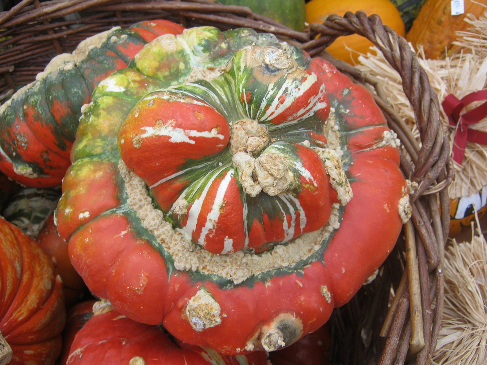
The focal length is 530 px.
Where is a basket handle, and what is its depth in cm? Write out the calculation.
Location: (412, 89)
Endpoints: (345, 13), (452, 177)
Apparent size = √((452 - 345)² + (177 - 13)²) = 196 px
Real size ≈ 15.9 cm
Depth = focal length · real size / apparent size = 530 · 15.9 / 196 = 43.0 cm
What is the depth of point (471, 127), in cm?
55.9
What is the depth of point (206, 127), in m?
0.32
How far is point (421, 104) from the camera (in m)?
0.42
